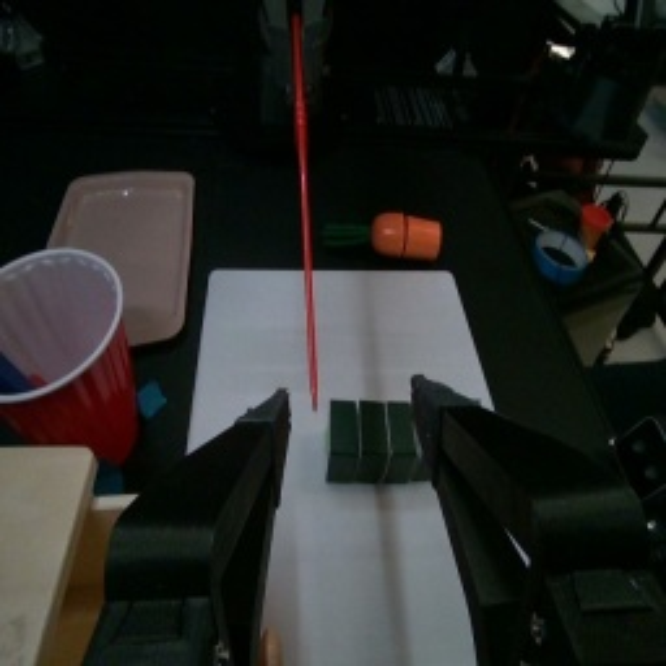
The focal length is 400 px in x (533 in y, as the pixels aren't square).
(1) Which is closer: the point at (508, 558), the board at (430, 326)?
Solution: the point at (508, 558)
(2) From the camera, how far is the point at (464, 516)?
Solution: 11.5 centimeters
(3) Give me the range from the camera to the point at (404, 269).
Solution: 43.8 centimeters
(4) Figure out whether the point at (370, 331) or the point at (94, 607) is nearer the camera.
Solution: the point at (94, 607)
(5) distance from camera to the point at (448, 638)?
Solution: 25.9 centimeters
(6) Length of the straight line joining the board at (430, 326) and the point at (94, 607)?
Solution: 31.8 centimeters
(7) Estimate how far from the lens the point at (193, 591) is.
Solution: 6.8 centimeters
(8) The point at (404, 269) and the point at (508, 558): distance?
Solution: 34.6 centimeters
